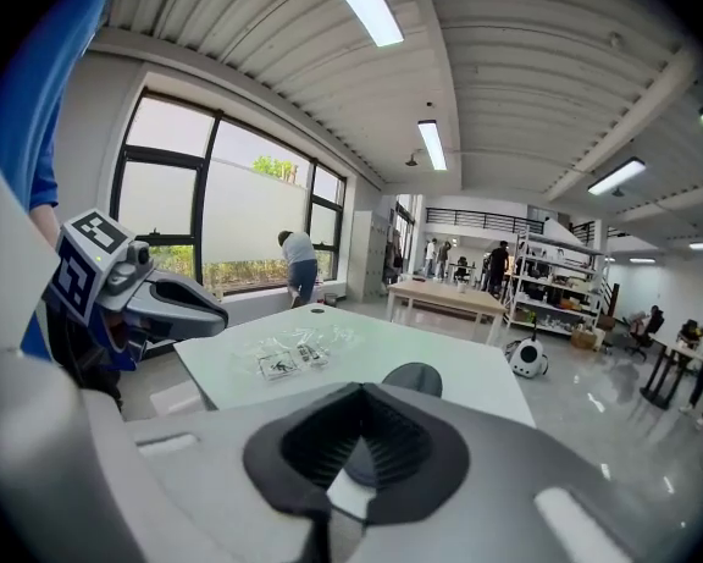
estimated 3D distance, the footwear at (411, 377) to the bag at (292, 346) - 313 millimetres
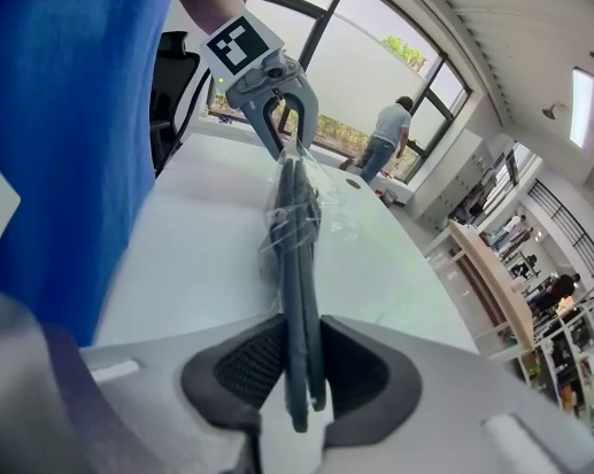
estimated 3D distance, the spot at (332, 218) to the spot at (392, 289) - 185 millimetres
